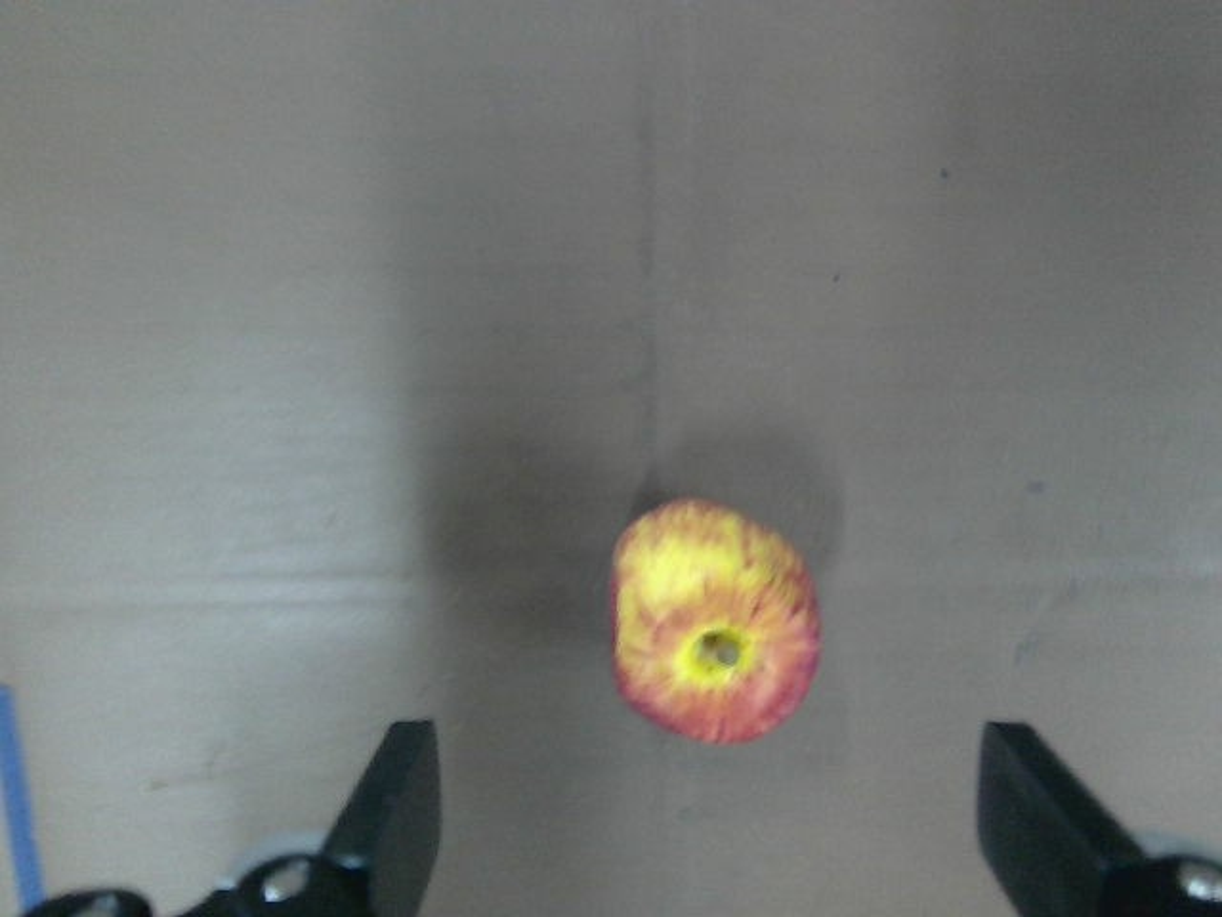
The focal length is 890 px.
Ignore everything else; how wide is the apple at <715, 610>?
The true width of the apple at <715, 610> is 5 centimeters.
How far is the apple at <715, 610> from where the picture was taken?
From the lens, the apple at <715, 610> is about 21 centimeters away.
